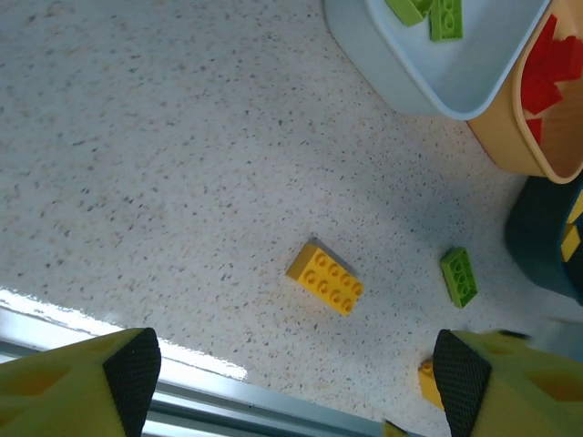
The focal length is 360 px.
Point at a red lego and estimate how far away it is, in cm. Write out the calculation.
Pixel: (563, 61)
Edges: (562, 41), (562, 80)
Span in pixels = 80 - 41 = 39 px
Real span ≈ 4.3 cm
Distance = focal length * real span / span in pixels = 360 * 4.3 / 39 = 39.7 cm
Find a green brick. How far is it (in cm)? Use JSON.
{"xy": [412, 13], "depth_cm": 29.3}
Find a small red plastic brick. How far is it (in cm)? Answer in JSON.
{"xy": [539, 93], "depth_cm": 38.3}
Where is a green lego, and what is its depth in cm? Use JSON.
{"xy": [456, 266], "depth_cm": 38.6}
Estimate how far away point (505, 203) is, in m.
0.429
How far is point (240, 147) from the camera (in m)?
0.257
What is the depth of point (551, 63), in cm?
41.4
